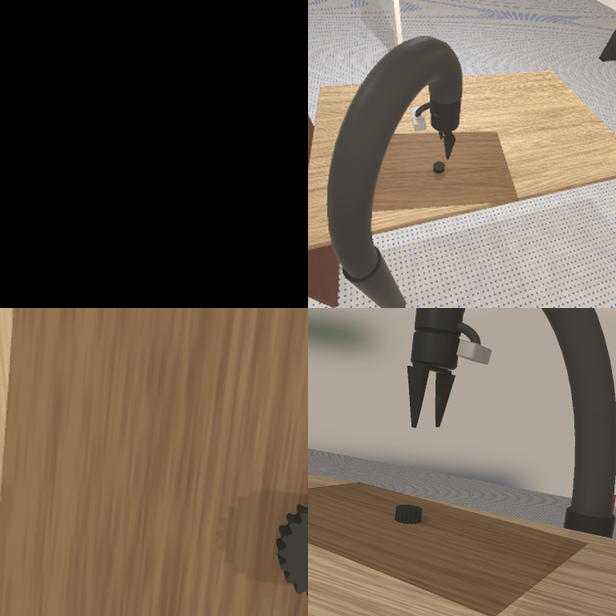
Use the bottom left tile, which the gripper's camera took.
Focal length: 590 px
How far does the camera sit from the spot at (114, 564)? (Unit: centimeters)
26.3 cm
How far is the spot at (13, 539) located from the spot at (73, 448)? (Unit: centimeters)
4.8 cm
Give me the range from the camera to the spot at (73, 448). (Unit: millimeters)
260 mm
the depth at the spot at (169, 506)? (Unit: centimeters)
25.6 cm
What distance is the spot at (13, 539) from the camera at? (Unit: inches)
10.6 in
